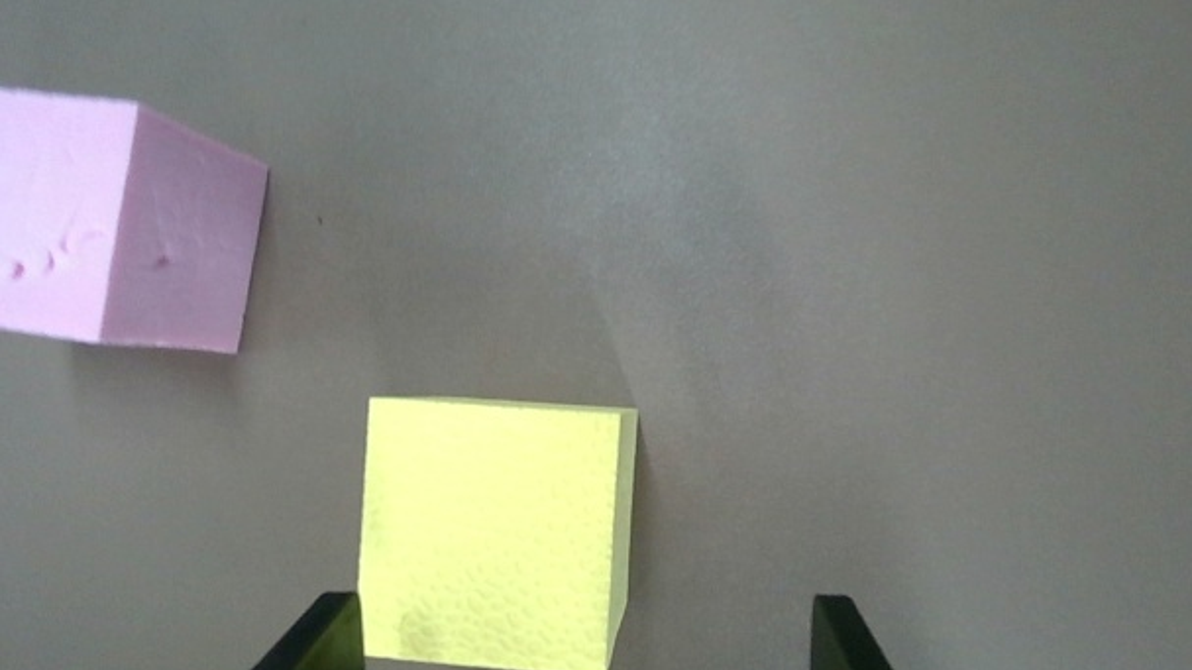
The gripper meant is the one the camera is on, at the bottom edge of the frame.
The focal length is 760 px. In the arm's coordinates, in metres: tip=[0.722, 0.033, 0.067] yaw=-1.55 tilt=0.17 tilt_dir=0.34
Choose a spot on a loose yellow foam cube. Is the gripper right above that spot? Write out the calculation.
Loose yellow foam cube: at (497, 533)
Where the gripper would land: (592, 623)
Gap right in the picture ≈ -0.023 m
Gap up in the picture ≈ 0.021 m
Picture right, in the arm's axes = (cos(yaw), sin(yaw)) = (cos(-1.55), sin(-1.55)) = (0.021, -1.000)
Picture up, in the arm's axes = (-sin(yaw), cos(yaw)) = (1.000, 0.021)
Move = gap right · picture right + gap up · picture up = -0.023 · (0.021, -1.000) + 0.021 · (1.000, 0.021) = (0.021, 0.023) m
Goal = tip + move = (0.722, 0.033) + (0.021, 0.023) = (0.743, 0.056) m
Length of the move = √(0.021² + 0.023²) = 0.031 m
Lined up (within 0.02 m)? 0.031 ≥ 0.02, so no
